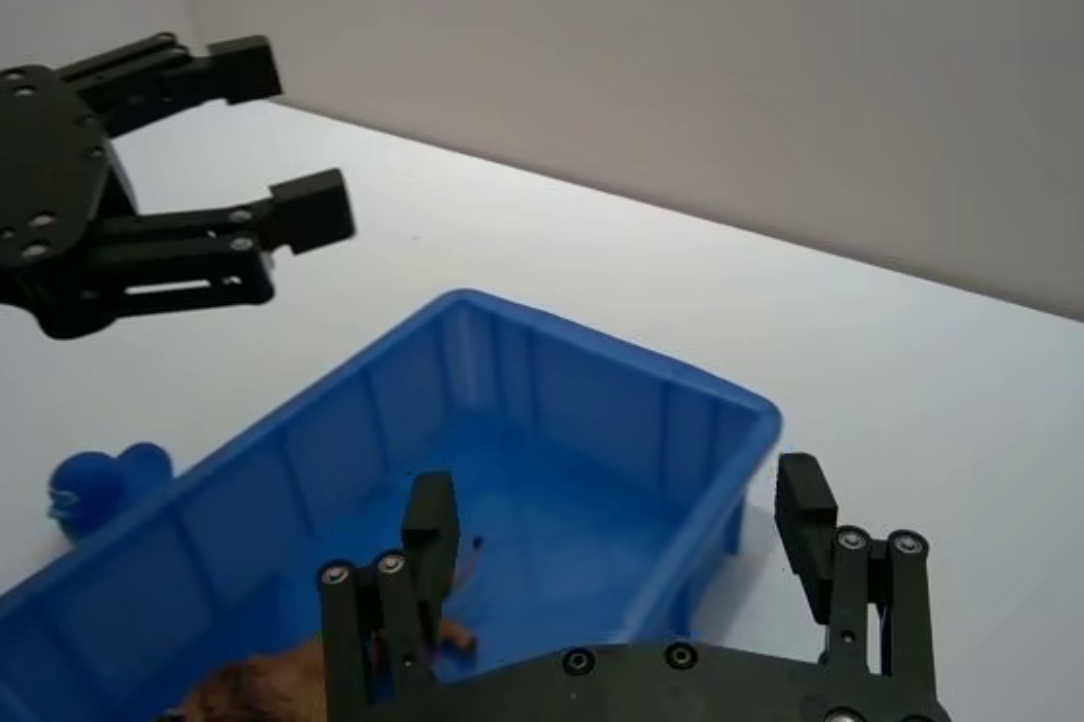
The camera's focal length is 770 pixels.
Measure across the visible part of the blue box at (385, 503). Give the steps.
Real size ≈ 26.4 cm
Opposite edges: (22, 583), (779, 417)
Size in the image = √((779 − 22)² + (583 − 417)²) = 775 px
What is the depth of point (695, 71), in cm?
53.5
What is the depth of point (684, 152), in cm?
57.3
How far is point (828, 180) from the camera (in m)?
0.525
